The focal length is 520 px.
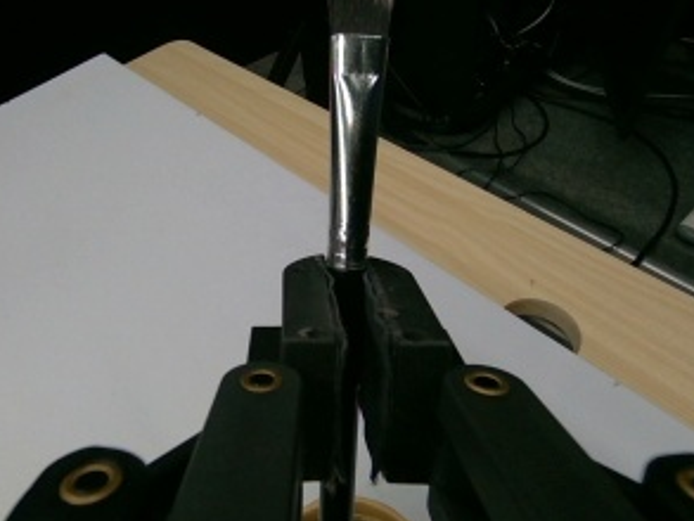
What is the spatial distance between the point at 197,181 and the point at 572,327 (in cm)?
29.5

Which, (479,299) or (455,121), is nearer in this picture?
(479,299)

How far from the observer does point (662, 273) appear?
1235 mm

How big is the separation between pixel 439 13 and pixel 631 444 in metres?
1.24

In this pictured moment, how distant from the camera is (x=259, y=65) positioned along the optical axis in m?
1.34

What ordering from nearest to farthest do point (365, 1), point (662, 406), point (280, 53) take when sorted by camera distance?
point (365, 1) → point (662, 406) → point (280, 53)

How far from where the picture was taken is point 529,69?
1597 mm

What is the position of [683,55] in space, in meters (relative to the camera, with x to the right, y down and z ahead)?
(1.048, -0.644, 1.731)

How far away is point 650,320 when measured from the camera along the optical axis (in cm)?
33.9

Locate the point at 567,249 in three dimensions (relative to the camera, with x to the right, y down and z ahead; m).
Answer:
(0.153, -0.007, 0.378)

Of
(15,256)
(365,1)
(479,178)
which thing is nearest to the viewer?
(365,1)

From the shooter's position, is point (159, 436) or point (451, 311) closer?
point (159, 436)

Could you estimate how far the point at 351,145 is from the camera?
0.303 ft

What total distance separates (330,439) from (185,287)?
11.33 inches

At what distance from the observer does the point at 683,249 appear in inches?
50.02

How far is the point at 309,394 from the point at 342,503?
0.03 metres

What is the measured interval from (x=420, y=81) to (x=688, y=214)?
2.363 ft

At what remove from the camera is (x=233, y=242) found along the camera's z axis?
14.51 inches

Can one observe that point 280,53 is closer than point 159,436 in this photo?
No

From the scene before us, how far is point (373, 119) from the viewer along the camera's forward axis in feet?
0.30

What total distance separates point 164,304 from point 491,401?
0.30 metres

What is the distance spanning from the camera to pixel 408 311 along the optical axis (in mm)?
84

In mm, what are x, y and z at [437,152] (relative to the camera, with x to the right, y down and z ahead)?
(258, -315, 1540)
